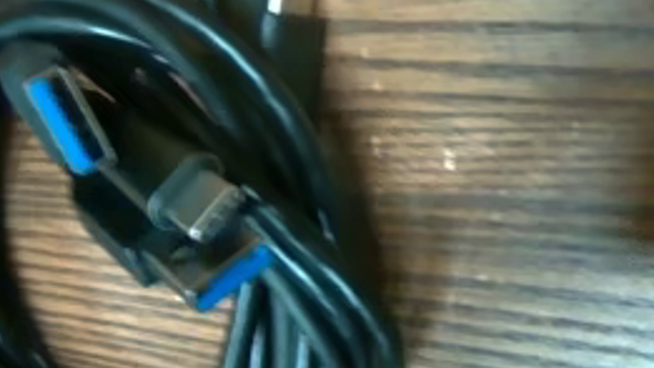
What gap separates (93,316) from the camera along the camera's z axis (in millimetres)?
182

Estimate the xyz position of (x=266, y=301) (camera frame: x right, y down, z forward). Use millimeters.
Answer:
(-10, 19, 137)

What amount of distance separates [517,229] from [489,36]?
0.030 metres

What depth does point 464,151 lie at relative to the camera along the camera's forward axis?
125mm

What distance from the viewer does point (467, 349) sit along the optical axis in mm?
135

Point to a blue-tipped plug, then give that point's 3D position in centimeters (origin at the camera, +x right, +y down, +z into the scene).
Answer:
[66,121], at (-3.8, -0.9, 12.1)

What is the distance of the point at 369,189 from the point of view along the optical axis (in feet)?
0.446

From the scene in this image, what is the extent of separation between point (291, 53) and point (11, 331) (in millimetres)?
99

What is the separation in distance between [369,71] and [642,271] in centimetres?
5.1

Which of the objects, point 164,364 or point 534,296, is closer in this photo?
point 534,296

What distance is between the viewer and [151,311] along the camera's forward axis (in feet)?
0.566

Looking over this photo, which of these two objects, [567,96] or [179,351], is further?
[179,351]

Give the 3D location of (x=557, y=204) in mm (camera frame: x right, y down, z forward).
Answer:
(35, 3, 120)

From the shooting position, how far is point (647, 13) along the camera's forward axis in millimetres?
105

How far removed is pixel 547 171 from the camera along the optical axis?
4.69 inches

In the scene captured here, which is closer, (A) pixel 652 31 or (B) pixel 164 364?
(A) pixel 652 31

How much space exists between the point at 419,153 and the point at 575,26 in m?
0.032

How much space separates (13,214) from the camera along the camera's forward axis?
0.611ft
